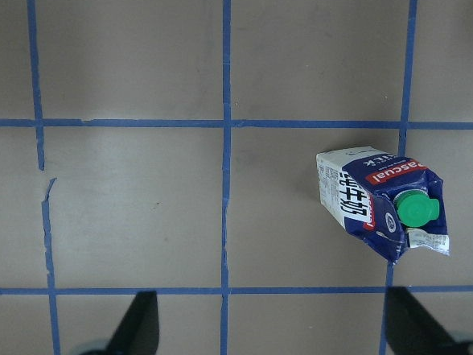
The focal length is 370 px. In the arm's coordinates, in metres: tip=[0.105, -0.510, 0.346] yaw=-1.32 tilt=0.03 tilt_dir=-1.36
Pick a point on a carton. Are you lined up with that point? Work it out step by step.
Carton: at (378, 194)
Where the gripper would land: (243, 176)
Gap right in the image ≈ 0.112 m
Gap up in the image ≈ 0.007 m (as if seen from straight overhead; perspective puts the point's pixel below the landing spot)
Image right, in the arm's axes = (cos(yaw), sin(yaw)) = (cos(-1.32), sin(-1.32)) = (0.248, -0.969)
Image up, in the arm's axes = (-sin(yaw), cos(yaw)) = (0.969, 0.248)
Move = gap right * image right + gap up * image up = 0.112 * (0.248, -0.969) + 0.007 * (0.969, 0.248) = (0.035, -0.107) m
New position = tip + move = (0.105, -0.510) + (0.035, -0.107) = (0.140, -0.617) m
Length of the move = sqrt(0.035^2 + (-0.107)^2) = 0.113 m
Lined up (within 0.02 m)? 0.113 >= 0.02, so no
